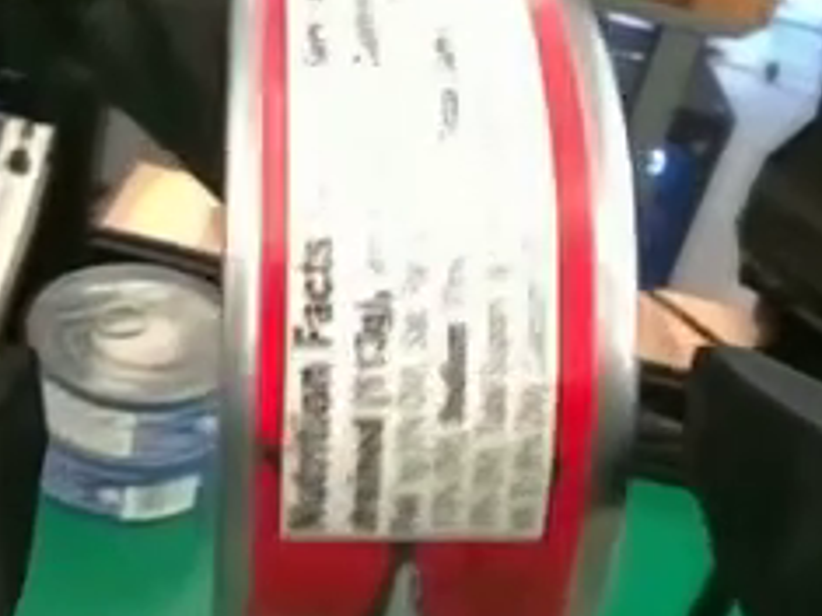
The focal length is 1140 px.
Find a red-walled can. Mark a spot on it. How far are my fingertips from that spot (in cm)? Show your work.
Where the fingertips would meet: pixel (393, 407), depth ≈ 10.9 cm
Red-walled can: pixel (424, 278), depth ≈ 9.9 cm
Ahead = object depth - fingertip depth = 9.9 - 10.9 = -1.0 cm
Right of the fingertips ≈ 0.2 cm
Down from the fingertips ≈ -1.3 cm
Total distance = √(ahead² + right² + down²) = √((-1.0)² + 0.2² + (-1.3)²) = 1.7 cm
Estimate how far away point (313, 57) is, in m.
0.107
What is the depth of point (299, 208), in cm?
10.1
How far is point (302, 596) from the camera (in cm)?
10.4
